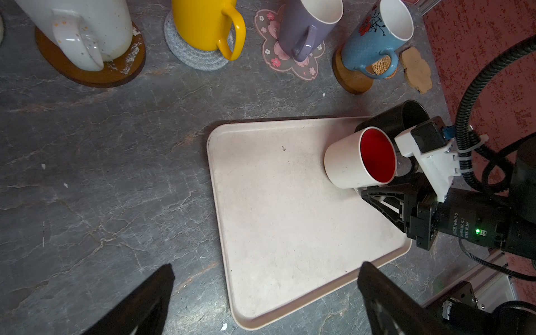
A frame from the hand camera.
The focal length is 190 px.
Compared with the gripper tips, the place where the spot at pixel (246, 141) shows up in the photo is higher.
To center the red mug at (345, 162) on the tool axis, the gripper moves 0.13 metres to the right and 0.04 metres down.
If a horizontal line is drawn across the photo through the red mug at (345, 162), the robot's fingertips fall below it.
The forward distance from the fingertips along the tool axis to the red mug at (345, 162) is 0.21 metres.
